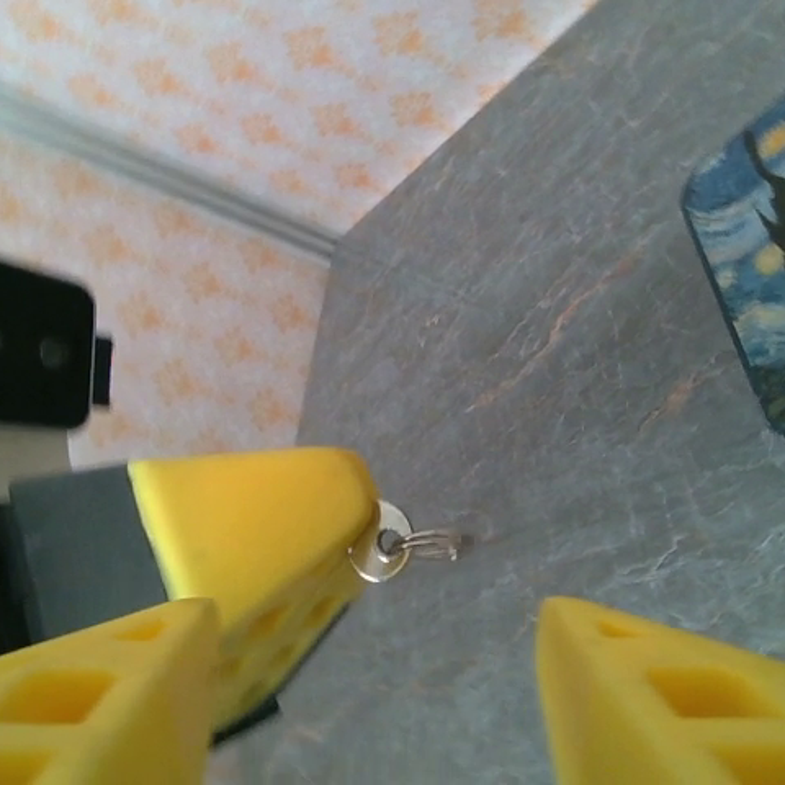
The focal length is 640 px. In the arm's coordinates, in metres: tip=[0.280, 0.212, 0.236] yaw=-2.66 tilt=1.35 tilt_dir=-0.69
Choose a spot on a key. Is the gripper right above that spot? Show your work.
Key: pixel (385, 550)
Where the gripper would land: right of the image
Gap right in the image: about -0.014 m
Gap up in the image: about 0.020 m
Image right, in the arm's axes = (cos(yaw), sin(yaw)) = (cos(-2.66), sin(-2.66)) = (-0.886, -0.463)
Image up, in the arm's axes = (-sin(yaw), cos(yaw)) = (0.463, -0.886)
Move = gap right * image right + gap up * image up = -0.014 * (-0.886, -0.463) + 0.020 * (0.463, -0.886) = (0.022, -0.011) m
Goal = tip + move = (0.280, 0.212) + (0.022, -0.011) = (0.302, 0.201) m
Length of the move = sqrt(0.022^2 + (-0.011)^2) = 0.025 m
Lined up (within 0.02 m)? 0.025 >= 0.02, so no
